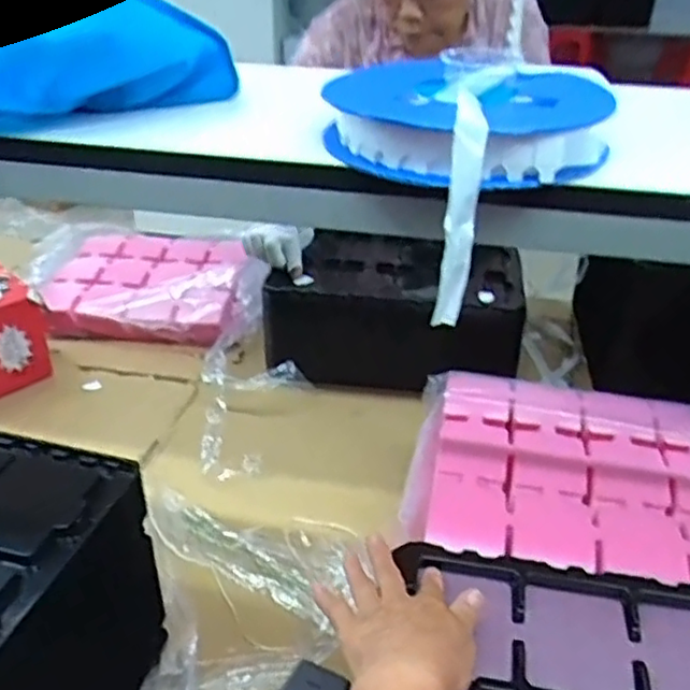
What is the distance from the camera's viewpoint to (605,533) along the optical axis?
67.8cm

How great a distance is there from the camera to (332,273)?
1.137 m

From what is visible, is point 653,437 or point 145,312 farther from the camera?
point 145,312

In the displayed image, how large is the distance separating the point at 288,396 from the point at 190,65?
0.527 meters

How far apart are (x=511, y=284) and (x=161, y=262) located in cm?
61.1

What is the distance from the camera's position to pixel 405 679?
15.65 inches

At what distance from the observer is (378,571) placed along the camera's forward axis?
540mm

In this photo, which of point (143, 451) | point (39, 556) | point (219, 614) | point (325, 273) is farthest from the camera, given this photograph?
point (325, 273)

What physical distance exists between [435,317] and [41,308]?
0.737 metres

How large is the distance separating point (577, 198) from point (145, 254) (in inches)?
38.30

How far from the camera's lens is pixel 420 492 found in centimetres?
75.5

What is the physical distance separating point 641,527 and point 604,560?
53 millimetres

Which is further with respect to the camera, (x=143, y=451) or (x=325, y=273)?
(x=325, y=273)

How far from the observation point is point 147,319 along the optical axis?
1130 millimetres

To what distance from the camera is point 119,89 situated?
55.6 cm

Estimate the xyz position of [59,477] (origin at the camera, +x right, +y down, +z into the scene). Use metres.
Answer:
(-0.230, 0.107, 0.586)

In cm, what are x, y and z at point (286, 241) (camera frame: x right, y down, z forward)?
(-8.2, -14.6, 102.2)

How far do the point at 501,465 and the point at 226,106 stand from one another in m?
0.442

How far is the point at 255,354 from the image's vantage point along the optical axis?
1.133 m

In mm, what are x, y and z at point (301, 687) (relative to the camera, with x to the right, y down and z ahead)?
(-37, 294, 626)

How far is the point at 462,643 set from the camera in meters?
0.454

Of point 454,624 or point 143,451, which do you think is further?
point 143,451

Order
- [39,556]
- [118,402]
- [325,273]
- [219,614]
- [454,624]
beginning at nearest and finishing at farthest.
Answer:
[454,624] < [39,556] < [219,614] < [118,402] < [325,273]
